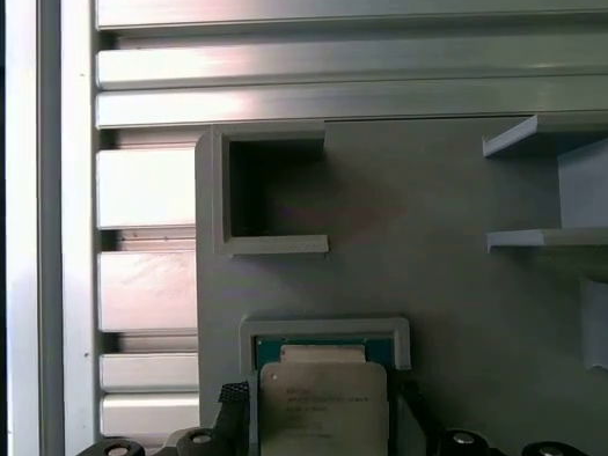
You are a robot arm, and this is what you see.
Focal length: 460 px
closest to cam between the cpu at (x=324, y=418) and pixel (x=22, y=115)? The cpu at (x=324, y=418)
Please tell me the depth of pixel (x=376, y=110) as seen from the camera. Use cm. 17.8 cm
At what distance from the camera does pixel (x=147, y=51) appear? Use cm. 18.0 cm
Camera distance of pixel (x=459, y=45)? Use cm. 17.9 cm
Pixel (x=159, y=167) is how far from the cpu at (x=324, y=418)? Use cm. 11.0 cm
